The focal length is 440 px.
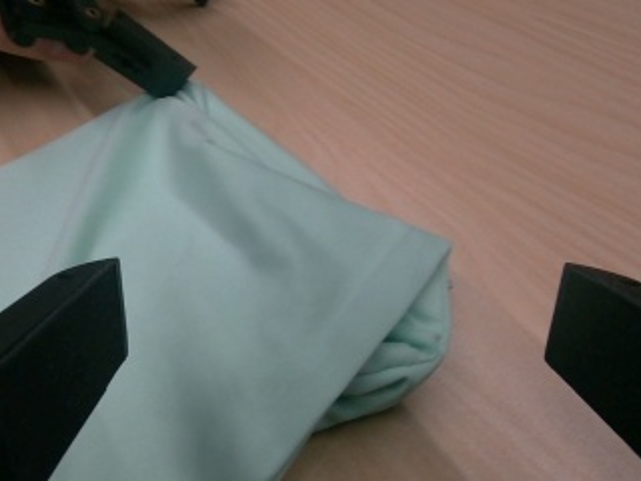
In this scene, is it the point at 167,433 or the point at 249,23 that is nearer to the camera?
the point at 167,433

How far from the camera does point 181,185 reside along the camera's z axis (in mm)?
177

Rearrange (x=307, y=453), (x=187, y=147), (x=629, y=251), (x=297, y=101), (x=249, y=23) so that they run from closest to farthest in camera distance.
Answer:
(x=307, y=453) → (x=629, y=251) → (x=187, y=147) → (x=297, y=101) → (x=249, y=23)

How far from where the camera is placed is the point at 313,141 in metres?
0.195

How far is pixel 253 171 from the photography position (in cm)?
17.6

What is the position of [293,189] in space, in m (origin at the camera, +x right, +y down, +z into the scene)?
(-0.011, -0.019, 0.165)

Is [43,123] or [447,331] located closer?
[447,331]

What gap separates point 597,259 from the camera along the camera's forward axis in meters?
0.160

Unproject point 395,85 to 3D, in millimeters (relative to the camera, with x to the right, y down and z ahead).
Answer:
(37, -78, 220)

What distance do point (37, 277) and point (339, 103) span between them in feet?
0.493

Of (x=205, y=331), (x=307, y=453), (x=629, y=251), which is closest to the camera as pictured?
(x=307, y=453)

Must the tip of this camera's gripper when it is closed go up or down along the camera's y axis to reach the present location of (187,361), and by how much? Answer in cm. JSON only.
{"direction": "down", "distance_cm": 3.2}

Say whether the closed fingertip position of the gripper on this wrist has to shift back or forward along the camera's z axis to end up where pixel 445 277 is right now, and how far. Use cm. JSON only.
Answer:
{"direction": "forward", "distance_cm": 3.0}

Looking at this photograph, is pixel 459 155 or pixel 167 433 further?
pixel 459 155

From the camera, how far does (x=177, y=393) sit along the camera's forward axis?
129 mm

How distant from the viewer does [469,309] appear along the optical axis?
0.484 feet

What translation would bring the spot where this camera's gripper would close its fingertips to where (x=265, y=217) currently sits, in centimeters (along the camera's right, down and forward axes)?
(-2.2, -1.5, 4.8)

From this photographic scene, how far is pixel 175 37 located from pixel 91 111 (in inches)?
2.86

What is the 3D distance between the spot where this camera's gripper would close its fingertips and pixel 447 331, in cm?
4.3

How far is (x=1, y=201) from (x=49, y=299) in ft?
0.465

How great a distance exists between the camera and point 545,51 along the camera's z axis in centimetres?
23.9

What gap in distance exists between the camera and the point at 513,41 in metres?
0.245

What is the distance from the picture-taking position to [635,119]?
206mm

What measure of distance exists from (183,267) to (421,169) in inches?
4.12

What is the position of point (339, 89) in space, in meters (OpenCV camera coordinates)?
(0.009, -0.076, 0.219)

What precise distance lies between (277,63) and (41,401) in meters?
0.210
